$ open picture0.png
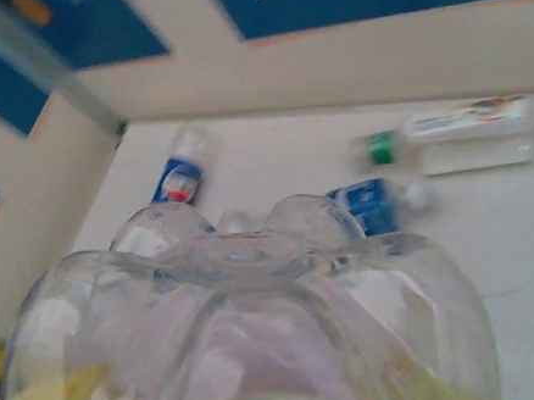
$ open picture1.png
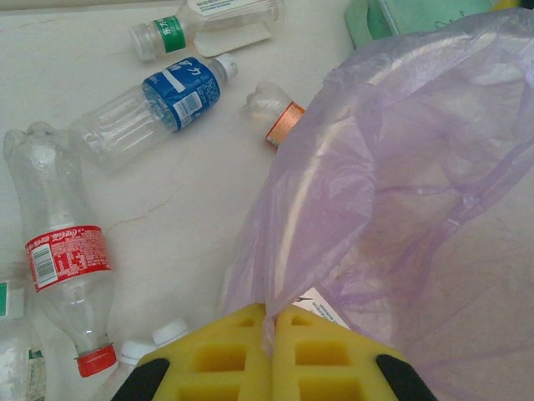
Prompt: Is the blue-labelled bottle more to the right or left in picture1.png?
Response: Left

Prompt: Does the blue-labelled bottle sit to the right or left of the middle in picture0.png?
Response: Right

